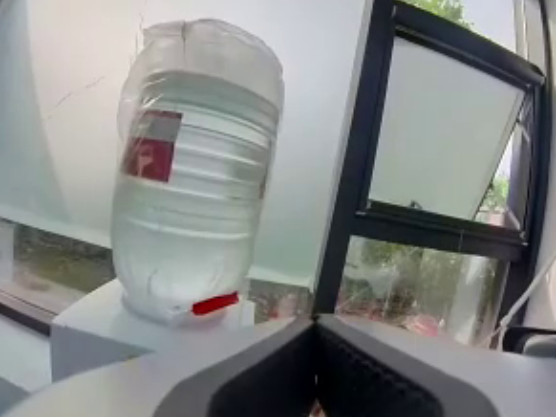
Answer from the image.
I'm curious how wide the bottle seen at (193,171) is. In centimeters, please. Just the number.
22.9

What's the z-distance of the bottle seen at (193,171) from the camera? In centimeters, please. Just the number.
37.7

